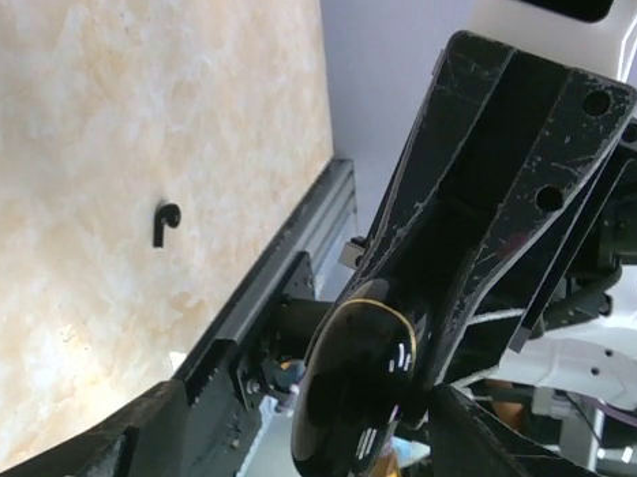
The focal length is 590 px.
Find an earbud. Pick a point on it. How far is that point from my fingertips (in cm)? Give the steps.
Where the fingertips would meet: pixel (301, 401), depth ≈ 14.9 cm
Earbud: pixel (374, 331), depth ≈ 13.4 cm
Forward = object depth - fingertip depth = 13.4 - 14.9 = -1.5 cm
Right of the fingertips ≈ 1.6 cm
Down from the fingertips ≈ -1.8 cm
Total distance = sqrt(forward^2 + right^2 + down^2) = sqrt((-1.5)^2 + 1.6^2 + (-1.8)^2) = 2.8 cm
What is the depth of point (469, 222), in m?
0.18
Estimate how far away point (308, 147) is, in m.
0.65
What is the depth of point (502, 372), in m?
0.49
